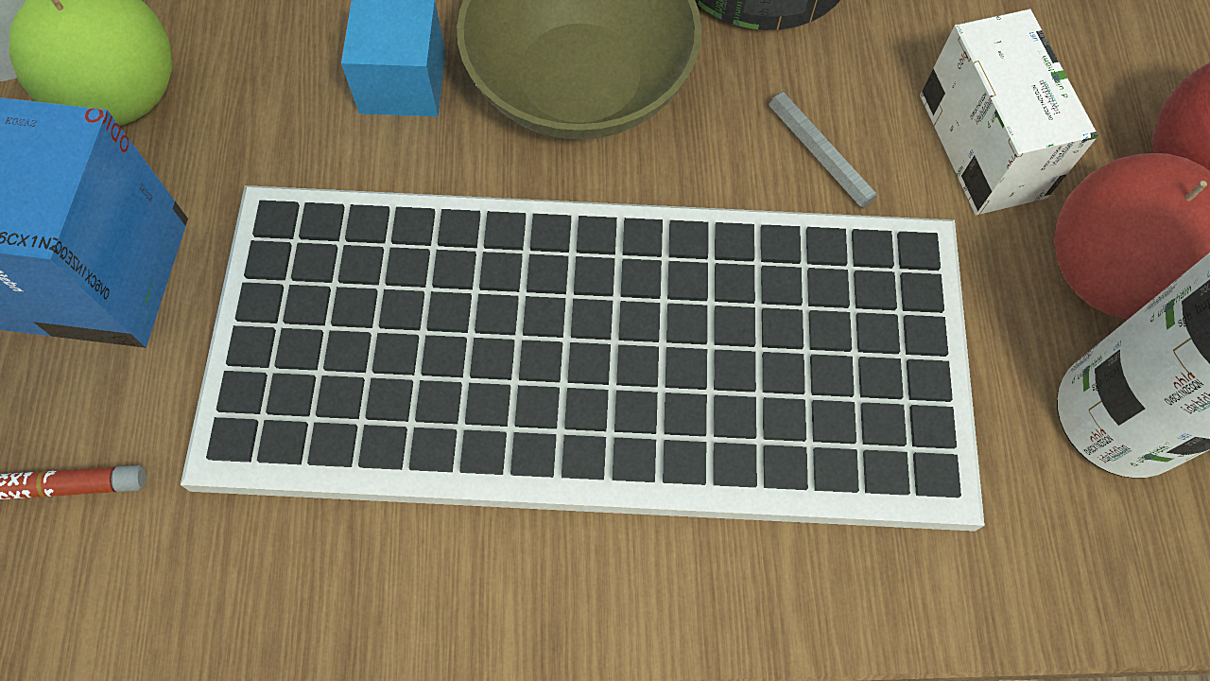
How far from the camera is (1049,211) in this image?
1.448 feet

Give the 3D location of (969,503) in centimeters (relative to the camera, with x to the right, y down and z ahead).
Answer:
(13.6, 6.1, 37.6)

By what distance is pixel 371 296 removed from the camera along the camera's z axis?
40.3 cm

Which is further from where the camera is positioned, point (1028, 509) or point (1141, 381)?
point (1028, 509)

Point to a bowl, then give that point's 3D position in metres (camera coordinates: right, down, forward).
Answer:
(579, 60), at (-0.012, -0.129, 0.464)

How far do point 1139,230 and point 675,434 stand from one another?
188mm

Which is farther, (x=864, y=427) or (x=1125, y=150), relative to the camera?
(x=1125, y=150)

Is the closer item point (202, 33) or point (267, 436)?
point (267, 436)

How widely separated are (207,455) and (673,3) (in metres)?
0.274

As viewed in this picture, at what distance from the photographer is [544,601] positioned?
374mm

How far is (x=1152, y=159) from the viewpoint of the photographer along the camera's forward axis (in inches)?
15.22

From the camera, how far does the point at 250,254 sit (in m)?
0.409

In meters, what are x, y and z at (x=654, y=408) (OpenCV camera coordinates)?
(0.019, 0.026, 0.386)

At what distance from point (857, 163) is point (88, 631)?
363 millimetres

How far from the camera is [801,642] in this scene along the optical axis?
1.213 feet

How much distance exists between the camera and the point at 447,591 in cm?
37.5

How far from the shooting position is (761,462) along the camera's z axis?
0.381 metres

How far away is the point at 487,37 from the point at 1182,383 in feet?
1.016

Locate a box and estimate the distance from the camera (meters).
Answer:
[1006,112], 0.401 meters
